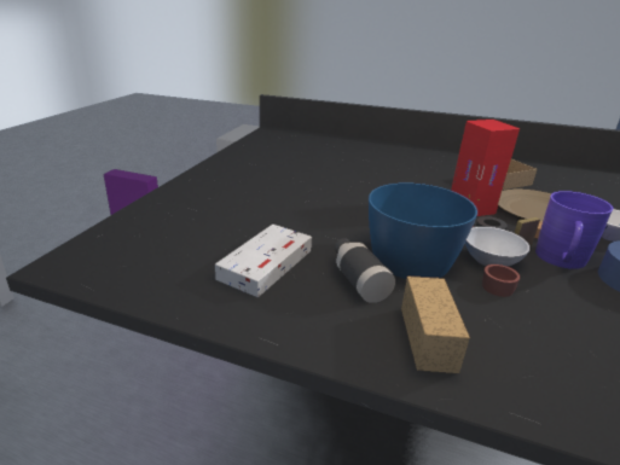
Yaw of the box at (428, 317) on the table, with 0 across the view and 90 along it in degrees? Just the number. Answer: 89
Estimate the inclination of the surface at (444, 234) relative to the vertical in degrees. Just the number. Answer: 5
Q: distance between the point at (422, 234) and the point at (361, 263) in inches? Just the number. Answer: 3.9
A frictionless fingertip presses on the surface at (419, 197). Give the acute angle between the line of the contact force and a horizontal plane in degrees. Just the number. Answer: 7
